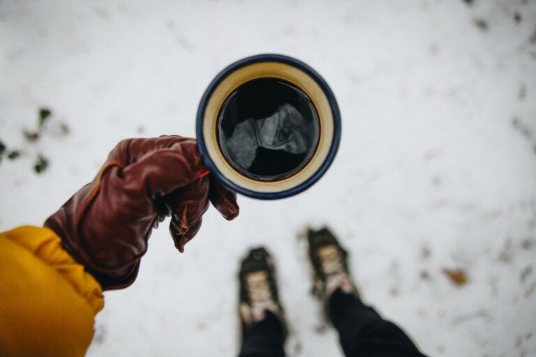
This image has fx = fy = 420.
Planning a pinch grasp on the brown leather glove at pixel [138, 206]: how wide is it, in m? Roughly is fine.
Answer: Looks like 0.11 meters.
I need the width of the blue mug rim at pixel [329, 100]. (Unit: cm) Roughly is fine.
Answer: Approximately 9 centimeters.
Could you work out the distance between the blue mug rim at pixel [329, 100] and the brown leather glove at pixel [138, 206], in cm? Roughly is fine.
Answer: Roughly 14 centimeters.
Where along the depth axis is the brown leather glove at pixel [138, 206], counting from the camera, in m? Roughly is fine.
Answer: I'd say 0.28 meters.
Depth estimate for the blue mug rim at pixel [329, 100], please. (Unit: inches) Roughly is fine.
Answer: I'd say 11 inches.
